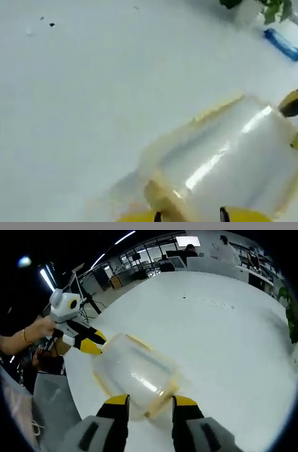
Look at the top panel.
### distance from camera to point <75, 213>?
15.6 centimetres

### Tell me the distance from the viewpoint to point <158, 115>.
25.2 centimetres

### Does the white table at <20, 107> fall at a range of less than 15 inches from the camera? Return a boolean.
true

